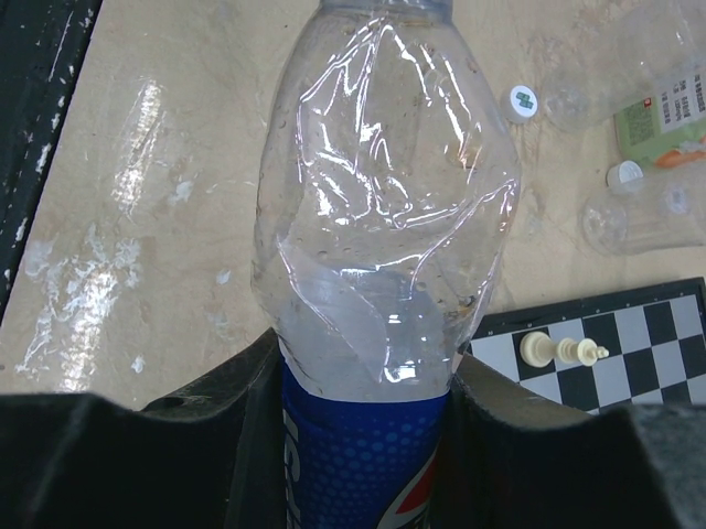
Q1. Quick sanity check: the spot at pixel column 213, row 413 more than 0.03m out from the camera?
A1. yes

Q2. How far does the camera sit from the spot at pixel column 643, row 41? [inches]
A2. ~11.8in

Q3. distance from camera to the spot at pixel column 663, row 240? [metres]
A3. ~0.329m

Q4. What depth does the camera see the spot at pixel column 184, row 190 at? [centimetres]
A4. ~27.3cm

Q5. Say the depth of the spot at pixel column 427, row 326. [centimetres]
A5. ~7.6cm

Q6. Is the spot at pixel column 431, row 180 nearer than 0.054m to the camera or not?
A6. no

